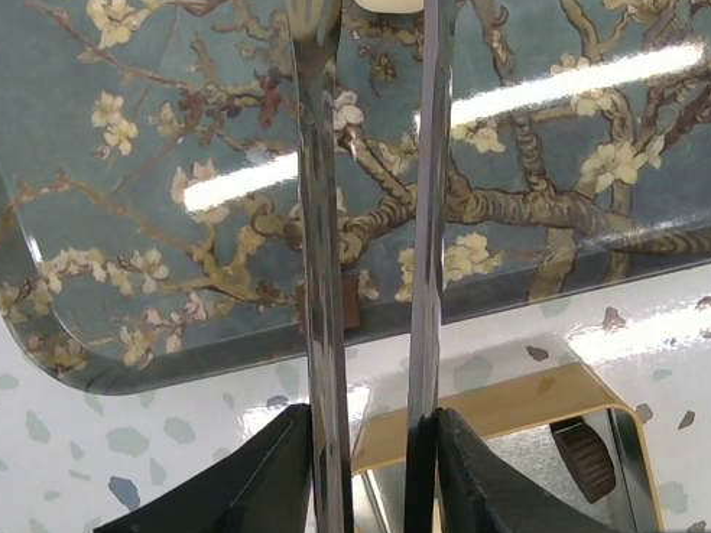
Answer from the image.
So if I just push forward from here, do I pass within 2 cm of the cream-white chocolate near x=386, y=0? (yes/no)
no
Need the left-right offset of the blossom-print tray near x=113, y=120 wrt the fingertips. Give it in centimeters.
Close to 11.0 cm left.
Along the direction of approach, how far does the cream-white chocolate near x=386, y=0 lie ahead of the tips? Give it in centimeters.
About 14.8 cm along the axis.
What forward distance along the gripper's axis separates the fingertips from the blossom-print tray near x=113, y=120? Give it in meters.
0.135 m or so.
